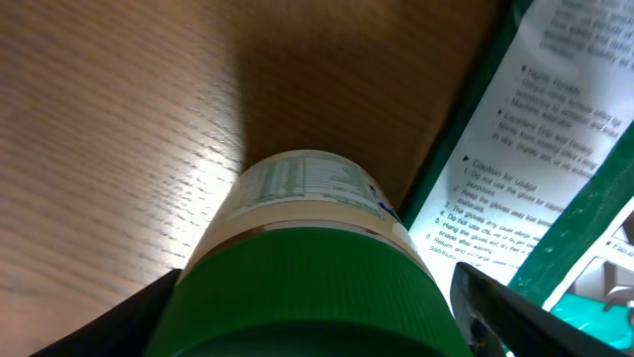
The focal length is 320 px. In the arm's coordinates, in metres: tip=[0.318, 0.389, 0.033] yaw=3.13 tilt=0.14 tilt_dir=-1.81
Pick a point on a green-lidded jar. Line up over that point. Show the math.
Green-lidded jar: at (307, 283)
Spot straight below the gripper: (311, 234)
Error right in the image: about -0.001 m
Error up in the image: about 0.030 m, ignoring height (the point only appears below the landing spot because of the viewpoint)
Image right, in the arm's axes = (cos(yaw), sin(yaw)) = (cos(3.13), sin(3.13)) = (-1.000, 0.012)
Image up, in the arm's axes = (-sin(yaw), cos(yaw)) = (-0.012, -1.000)
Move = error right * image right + error up * image up = -0.001 * (-1.000, 0.012) + 0.030 * (-0.012, -1.000) = (0.001, -0.030) m
Goal = tip + move = (0.318, 0.389) + (0.001, -0.030) = (0.319, 0.359) m
Distance to move = sqrt(0.001^2 + (-0.030)^2) = 0.030 m
Lined up to begin with (within 0.02 m)? 0.030 >= 0.02, so no
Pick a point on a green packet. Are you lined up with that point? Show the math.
Green packet: at (518, 207)
Spot straight below the gripper: (311, 234)
Error right in the image: about 0.074 m
Error up in the image: about 0.018 m
Image right, in the arm's axes = (cos(yaw), sin(yaw)) = (cos(3.13), sin(3.13)) = (-1.000, 0.012)
Image up, in the arm's axes = (-sin(yaw), cos(yaw)) = (-0.012, -1.000)
Move = error right * image right + error up * image up = 0.074 * (-1.000, 0.012) + 0.018 * (-0.012, -1.000) = (-0.074, -0.017) m
Goal = tip + move = (0.318, 0.389) + (-0.074, -0.017) = (0.244, 0.372) m
Distance to move = sqrt((-0.074)^2 + (-0.017)^2) = 0.076 m
Lined up (within 0.02 m)? 0.076 >= 0.02, so no
